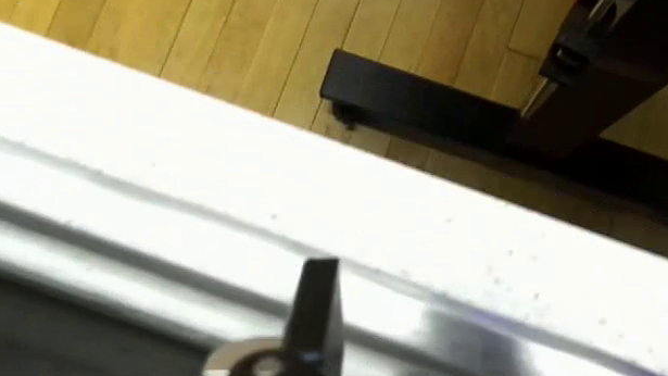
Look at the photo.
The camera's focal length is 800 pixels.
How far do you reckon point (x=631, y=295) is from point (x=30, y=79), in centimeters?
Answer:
About 20.4 cm.
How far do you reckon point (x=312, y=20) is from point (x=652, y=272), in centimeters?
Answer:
About 89.6 cm.
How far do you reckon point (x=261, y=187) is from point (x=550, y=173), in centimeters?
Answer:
About 77.1 cm.
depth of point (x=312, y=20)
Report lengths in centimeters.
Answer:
109.8 cm, roughly.
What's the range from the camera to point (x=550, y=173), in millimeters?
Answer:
The depth is 971 mm.
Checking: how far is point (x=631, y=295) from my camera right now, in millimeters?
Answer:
Point (x=631, y=295) sits about 251 mm away.
